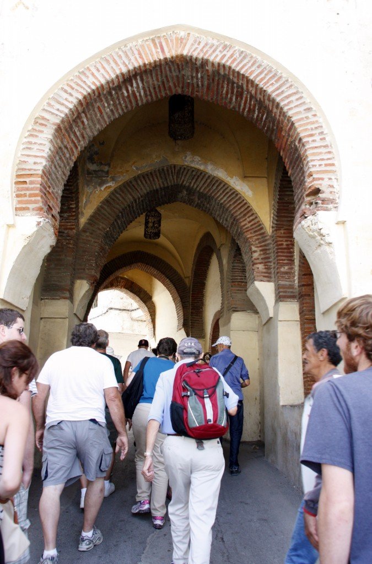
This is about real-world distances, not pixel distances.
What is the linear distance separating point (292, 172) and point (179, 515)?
11.5 ft

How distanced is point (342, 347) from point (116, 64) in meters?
4.11

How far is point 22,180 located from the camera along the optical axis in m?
4.35

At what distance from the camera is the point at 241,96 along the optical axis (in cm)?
506

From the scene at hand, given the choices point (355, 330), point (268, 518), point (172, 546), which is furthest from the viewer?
point (268, 518)

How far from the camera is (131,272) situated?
53.5 feet

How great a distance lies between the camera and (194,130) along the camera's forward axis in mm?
7023

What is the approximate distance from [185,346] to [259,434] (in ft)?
19.1

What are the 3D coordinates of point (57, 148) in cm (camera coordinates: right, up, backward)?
(-125, 129, -459)

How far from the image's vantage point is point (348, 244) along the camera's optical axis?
4.17 meters

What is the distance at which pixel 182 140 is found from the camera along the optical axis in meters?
7.11

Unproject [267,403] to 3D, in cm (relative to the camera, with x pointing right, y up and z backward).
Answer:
(115, -172, -670)

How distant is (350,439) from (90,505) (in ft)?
7.77

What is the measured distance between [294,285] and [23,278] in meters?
3.61

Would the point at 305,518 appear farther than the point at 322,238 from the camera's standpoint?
No

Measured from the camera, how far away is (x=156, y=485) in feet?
12.4

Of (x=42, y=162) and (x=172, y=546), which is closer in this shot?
(x=172, y=546)

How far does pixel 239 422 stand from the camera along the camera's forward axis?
566 centimetres

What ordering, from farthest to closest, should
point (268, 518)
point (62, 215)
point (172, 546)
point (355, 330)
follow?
point (62, 215) > point (268, 518) > point (172, 546) > point (355, 330)

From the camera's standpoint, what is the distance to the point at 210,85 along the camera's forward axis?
5113 millimetres

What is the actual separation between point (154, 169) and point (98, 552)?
207 inches

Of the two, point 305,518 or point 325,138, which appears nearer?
point 305,518

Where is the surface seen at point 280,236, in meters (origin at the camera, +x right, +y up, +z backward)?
(1.32, 0.64, -6.63)
